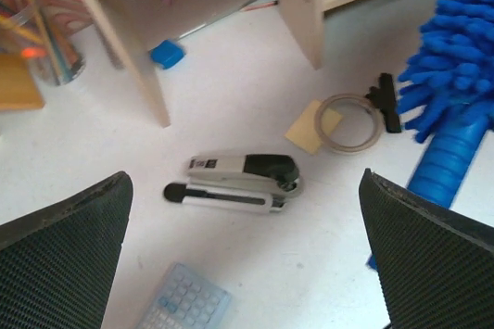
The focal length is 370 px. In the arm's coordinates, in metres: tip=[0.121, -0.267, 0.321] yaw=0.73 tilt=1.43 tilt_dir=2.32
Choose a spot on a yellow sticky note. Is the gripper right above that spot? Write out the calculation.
Yellow sticky note: pixel (301, 133)
Going straight down, the gripper lands at: (284, 295)
Error right in the picture ≈ 0.036 m
Error up in the picture ≈ 0.212 m
Picture right, in the arm's axes = (cos(yaw), sin(yaw)) = (cos(0.73), sin(0.73)) = (0.745, 0.667)
Picture up, in the arm's axes = (-sin(yaw), cos(yaw)) = (-0.667, 0.745)
Move = error right · picture right + error up · picture up = 0.036 · (0.745, 0.667) + 0.212 · (-0.667, 0.745) = (-0.115, 0.182) m
Target = tip + move = (0.121, -0.267) + (-0.115, 0.182) = (0.006, -0.085) m
Length of the move = √((-0.115)² + 0.182²) = 0.215 m
Lined up (within 0.02 m)? 0.215 ≥ 0.02, so no
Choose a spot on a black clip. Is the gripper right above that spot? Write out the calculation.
Black clip: pixel (382, 96)
Going straight down, the gripper lands at: (284, 295)
Error right in the picture ≈ 0.154 m
Error up in the picture ≈ 0.256 m
Picture right, in the arm's axes = (cos(yaw), sin(yaw)) = (cos(0.73), sin(0.73)) = (0.745, 0.667)
Picture up, in the arm's axes = (-sin(yaw), cos(yaw)) = (-0.667, 0.745)
Move = error right · picture right + error up · picture up = 0.154 · (0.745, 0.667) + 0.256 · (-0.667, 0.745) = (-0.056, 0.293) m
Target = tip + move = (0.121, -0.267) + (-0.056, 0.293) = (0.065, 0.026) m
Length of the move = √((-0.056)² + 0.293²) = 0.298 m
Lined up (within 0.02 m)? 0.298 ≥ 0.02, so no
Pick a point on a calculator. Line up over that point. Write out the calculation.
Calculator: pixel (176, 328)
Going straight down, the gripper lands at: (284, 295)
Error right in the picture ≈ -0.119 m
Error up in the picture ≈ -0.033 m
Picture right, in the arm's axes = (cos(yaw), sin(yaw)) = (cos(0.73), sin(0.73)) = (0.745, 0.667)
Picture up, in the arm's axes = (-sin(yaw), cos(yaw)) = (-0.667, 0.745)
Move = error right · picture right + error up · picture up = -0.119 · (0.745, 0.667) + (-0.033) · (-0.667, 0.745) = (-0.067, -0.104) m
Target = tip + move = (0.121, -0.267) + (-0.067, -0.104) = (0.054, -0.371) m
Length of the move = √((-0.067)² + (-0.104)²) = 0.124 m
Already lined up (within 0.02 m)? 0.124 ≥ 0.02, so no
